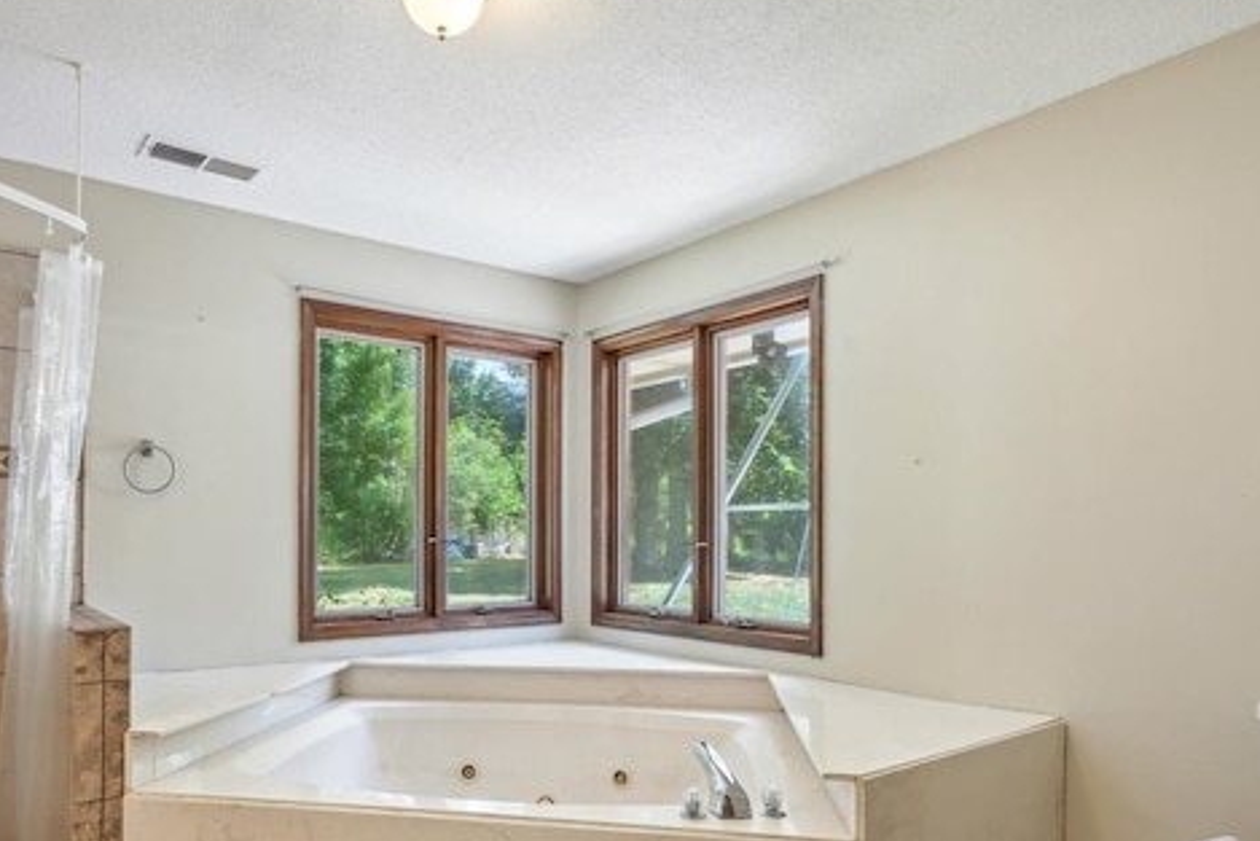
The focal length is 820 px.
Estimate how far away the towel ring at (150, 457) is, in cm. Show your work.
Endpoints: (148, 438), (148, 496)
Real size ~ 20.1 cm
Size in the image = 496 - 438 = 58 px
Distance = focal length * real size / size in the image = 820 * 20.1 / 58 = 284.2 cm
